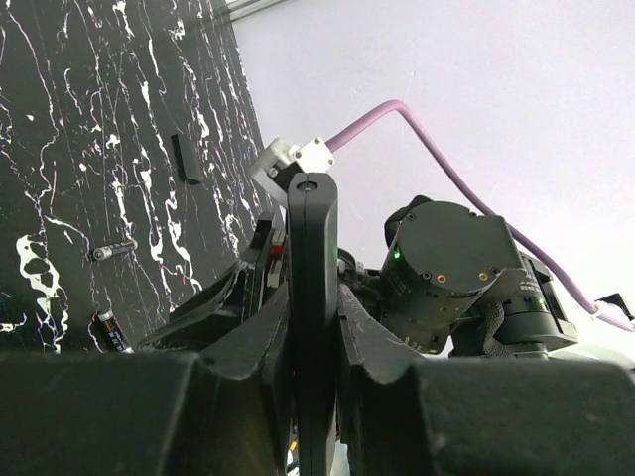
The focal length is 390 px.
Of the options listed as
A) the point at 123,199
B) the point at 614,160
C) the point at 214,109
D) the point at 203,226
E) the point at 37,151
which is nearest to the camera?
the point at 37,151

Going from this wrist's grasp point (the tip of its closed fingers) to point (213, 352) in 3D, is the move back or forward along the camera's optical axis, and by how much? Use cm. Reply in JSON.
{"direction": "back", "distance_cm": 6.8}

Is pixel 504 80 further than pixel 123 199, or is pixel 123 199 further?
pixel 504 80

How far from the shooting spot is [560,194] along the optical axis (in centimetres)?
75.7

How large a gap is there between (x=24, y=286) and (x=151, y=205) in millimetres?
160

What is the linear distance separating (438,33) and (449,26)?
26 mm

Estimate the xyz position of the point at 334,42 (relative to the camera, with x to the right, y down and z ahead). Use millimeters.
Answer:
(34, -429, 827)

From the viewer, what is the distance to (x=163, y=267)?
38.1cm

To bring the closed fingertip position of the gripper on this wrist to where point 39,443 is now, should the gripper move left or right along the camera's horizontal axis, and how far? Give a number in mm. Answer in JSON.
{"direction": "left", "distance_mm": 20}

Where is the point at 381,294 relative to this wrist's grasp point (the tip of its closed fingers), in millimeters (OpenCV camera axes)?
(41, 13, 90)

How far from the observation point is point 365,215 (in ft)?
2.760

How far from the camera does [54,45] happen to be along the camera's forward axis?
31.3 cm

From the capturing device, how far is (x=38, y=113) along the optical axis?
0.282m

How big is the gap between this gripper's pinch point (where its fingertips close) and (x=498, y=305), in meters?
0.148

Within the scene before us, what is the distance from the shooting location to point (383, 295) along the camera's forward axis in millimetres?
238

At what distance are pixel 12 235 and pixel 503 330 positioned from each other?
0.322m

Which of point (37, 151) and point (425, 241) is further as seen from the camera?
point (37, 151)

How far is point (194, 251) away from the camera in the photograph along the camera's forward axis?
446 mm

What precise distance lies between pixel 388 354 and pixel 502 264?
0.140 meters

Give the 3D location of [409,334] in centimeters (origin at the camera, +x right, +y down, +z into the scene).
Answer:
(5.7, 5.9, 24.5)

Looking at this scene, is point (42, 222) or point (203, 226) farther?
point (203, 226)

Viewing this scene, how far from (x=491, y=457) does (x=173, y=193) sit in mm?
442

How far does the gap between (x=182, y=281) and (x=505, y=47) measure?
29.65 inches

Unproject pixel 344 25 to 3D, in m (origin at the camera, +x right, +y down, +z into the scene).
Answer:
(0.055, -0.462, 0.819)

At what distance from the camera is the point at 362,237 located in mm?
847

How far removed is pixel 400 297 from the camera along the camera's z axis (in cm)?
21.8

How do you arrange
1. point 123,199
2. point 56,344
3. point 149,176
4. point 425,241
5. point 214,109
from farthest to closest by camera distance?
point 214,109 > point 149,176 > point 123,199 > point 56,344 > point 425,241
